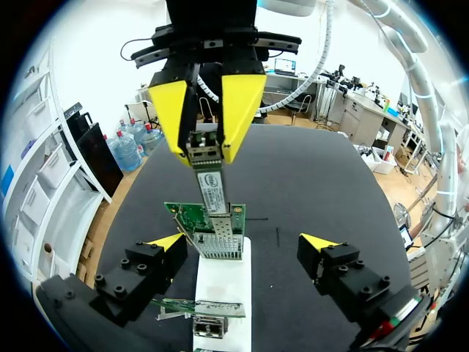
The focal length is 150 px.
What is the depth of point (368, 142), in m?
1.440
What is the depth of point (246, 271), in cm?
20.0
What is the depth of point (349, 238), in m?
0.230
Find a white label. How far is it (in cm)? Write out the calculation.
Pixel: (210, 183)
Opposite edges: (202, 195), (222, 191)
Apparent size = sqrt((222 - 202)^2 + (195 - 191)^2) = 20 px
True size: about 1.3 cm
Depth = focal length * true size / apparent size = 150 * 1.3 / 20 = 9.8 cm
